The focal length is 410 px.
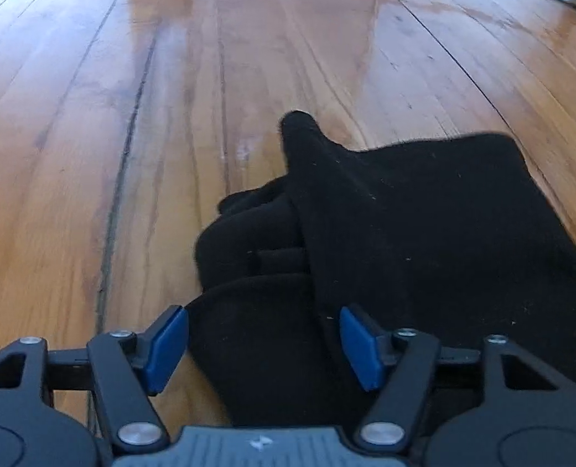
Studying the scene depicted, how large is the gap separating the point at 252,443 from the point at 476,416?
3.3 centimetres

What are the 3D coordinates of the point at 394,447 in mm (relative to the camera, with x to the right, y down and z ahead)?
(15, 29, 50)

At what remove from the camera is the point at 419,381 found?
0.067m

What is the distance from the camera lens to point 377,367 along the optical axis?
0.087 m

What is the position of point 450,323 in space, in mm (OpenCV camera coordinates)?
(67, 36, 158)

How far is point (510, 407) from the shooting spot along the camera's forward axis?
53 millimetres

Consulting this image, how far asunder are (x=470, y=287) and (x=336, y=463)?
0.472ft

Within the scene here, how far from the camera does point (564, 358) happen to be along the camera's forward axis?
0.154 metres

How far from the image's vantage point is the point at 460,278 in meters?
0.172

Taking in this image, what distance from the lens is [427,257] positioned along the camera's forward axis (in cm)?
17.3

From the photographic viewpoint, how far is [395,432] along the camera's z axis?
0.053 metres

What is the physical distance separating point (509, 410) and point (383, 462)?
0.022 meters

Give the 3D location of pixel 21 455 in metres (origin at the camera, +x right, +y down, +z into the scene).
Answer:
(-0.035, 0.030, 0.041)

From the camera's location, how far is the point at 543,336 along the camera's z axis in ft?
0.524

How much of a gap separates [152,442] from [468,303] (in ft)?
0.495

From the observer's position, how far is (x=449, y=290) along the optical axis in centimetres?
16.8

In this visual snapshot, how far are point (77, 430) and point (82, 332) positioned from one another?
0.170 metres
